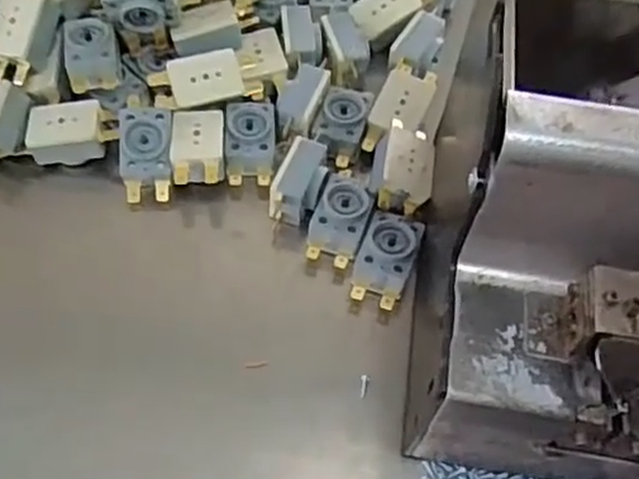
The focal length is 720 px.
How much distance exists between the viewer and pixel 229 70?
39.4cm

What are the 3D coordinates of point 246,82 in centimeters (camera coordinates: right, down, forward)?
(-4.1, -8.6, 40.1)

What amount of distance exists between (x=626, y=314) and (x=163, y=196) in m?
0.234

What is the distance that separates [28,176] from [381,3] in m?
0.227

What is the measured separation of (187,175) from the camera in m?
0.369

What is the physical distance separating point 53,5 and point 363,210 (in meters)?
0.200

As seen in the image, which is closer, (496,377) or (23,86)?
(496,377)

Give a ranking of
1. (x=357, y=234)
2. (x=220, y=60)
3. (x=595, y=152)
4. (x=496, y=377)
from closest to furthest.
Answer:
(x=595, y=152), (x=496, y=377), (x=357, y=234), (x=220, y=60)

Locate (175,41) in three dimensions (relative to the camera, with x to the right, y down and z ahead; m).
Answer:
(-0.079, -0.108, 0.400)

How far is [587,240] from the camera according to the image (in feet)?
0.861

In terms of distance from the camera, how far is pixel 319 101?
0.395 m

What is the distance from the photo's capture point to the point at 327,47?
1.386ft

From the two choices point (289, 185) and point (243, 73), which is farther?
point (243, 73)

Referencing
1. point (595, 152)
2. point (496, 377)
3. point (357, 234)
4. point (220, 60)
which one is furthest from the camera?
point (220, 60)

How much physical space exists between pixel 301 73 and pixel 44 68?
139 mm

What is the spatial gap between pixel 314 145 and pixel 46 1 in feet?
0.532

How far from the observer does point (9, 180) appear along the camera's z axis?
393mm

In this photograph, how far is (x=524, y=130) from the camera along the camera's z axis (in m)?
0.225

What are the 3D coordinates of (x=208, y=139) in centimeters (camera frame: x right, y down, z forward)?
(-5.8, -5.2, 37.7)

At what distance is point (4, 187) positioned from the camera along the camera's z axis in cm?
39.1

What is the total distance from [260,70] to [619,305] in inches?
9.46

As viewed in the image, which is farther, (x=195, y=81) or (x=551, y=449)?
(x=195, y=81)

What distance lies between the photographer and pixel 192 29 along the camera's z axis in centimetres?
40.4
